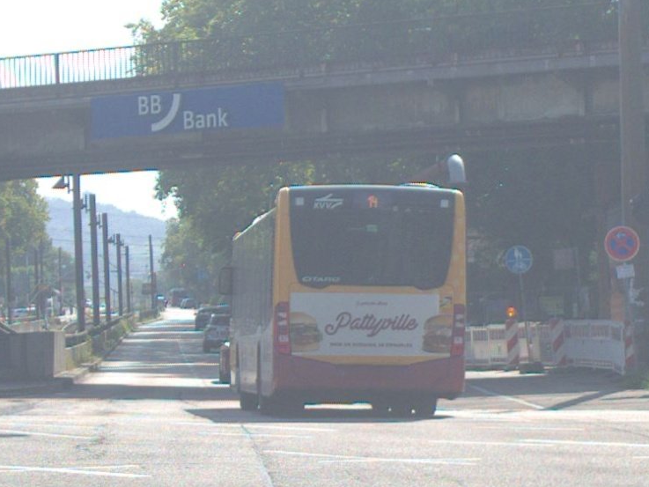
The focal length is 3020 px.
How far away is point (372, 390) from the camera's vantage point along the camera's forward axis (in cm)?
3921

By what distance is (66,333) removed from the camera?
6843cm

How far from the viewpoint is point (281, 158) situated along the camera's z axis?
7430 centimetres

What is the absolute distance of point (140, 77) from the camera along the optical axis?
219ft

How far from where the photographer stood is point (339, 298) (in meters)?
38.9

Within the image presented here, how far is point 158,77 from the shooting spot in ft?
219

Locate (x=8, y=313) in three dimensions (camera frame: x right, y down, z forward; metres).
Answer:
(-7.92, 1.75, 75.32)

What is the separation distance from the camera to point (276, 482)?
989 inches

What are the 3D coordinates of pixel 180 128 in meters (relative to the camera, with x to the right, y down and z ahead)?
(-3.10, -2.46, 64.98)

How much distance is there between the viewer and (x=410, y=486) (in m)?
24.6

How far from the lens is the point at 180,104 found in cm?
6505
